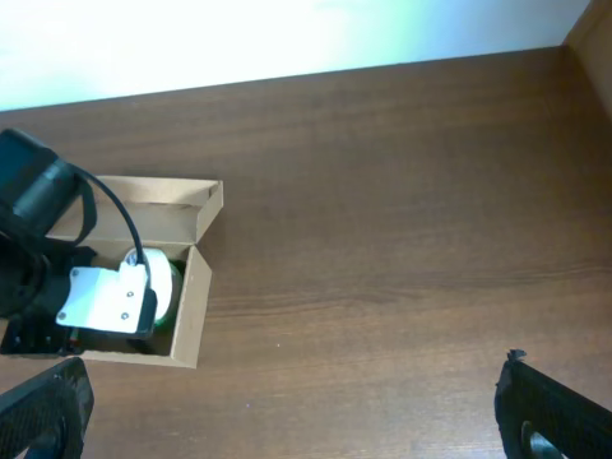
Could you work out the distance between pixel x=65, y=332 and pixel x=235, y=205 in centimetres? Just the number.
32.3
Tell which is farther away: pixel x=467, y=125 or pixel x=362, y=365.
pixel x=467, y=125
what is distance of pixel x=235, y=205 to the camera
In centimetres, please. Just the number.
63.1
